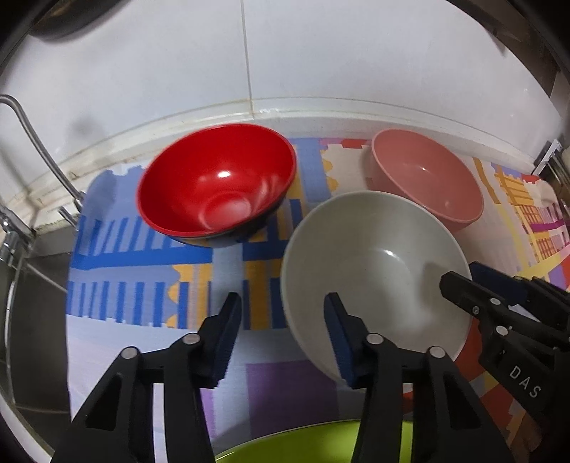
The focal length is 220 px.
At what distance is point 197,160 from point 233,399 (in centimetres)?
19.8

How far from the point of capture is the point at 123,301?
15.5 centimetres

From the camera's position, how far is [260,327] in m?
0.149

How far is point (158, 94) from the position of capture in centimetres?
17.7

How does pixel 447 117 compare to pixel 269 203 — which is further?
pixel 447 117

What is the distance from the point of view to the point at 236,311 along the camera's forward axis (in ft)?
0.332

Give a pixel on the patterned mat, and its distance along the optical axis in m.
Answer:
(143, 256), 0.178 m

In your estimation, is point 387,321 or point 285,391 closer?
point 285,391

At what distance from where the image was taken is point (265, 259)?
17.6cm

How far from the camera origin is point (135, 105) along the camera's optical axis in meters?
0.179

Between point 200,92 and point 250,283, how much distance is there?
0.211 meters

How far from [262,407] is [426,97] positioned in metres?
0.380

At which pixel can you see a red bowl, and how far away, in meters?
(214, 185), 0.191 meters

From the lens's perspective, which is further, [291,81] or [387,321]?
[291,81]

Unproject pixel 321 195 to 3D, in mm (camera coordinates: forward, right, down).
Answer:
(209, 38, -45)

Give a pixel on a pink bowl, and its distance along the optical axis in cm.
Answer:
(428,178), 20.2 cm

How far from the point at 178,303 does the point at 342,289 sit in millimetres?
129

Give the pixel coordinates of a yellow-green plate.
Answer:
(310, 445)

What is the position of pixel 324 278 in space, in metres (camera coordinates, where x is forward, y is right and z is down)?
(0.147, 0.028, 0.025)

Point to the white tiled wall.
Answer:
(321,53)

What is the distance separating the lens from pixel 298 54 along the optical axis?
164 mm

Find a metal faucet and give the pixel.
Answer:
[36, 143]

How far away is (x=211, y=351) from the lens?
0.231ft
